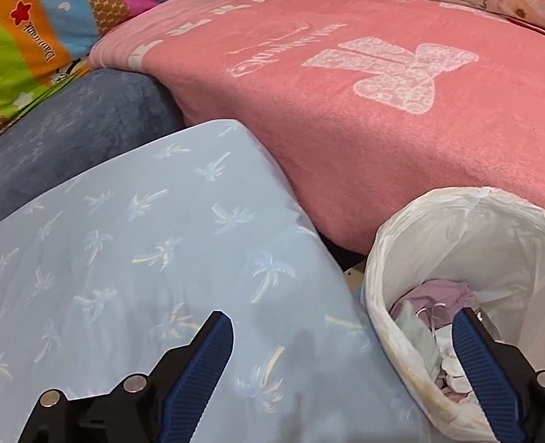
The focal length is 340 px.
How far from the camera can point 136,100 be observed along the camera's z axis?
69.0 cm

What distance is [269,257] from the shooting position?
305mm

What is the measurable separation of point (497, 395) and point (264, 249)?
10.11 inches

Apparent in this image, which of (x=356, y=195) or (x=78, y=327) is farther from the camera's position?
(x=356, y=195)

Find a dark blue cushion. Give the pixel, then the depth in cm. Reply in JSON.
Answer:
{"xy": [62, 139], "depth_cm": 60.7}

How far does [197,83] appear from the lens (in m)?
0.56

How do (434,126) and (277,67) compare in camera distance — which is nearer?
(434,126)

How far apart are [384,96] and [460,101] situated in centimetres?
10.3

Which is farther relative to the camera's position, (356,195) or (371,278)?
(356,195)

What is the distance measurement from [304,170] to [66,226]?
0.35 m

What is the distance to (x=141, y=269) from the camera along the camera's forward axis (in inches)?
12.60

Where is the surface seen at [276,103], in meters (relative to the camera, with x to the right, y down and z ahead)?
(0.002, -0.162, 0.446)

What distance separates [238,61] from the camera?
0.51m

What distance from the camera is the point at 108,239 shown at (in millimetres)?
356

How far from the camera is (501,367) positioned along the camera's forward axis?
0.221 feet

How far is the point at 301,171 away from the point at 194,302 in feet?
0.92

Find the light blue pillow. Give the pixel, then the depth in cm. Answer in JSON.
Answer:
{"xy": [117, 275], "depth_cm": 32.0}

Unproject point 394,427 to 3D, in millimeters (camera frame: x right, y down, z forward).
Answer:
(76, 143, 188)

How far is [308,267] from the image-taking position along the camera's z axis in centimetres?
29.2
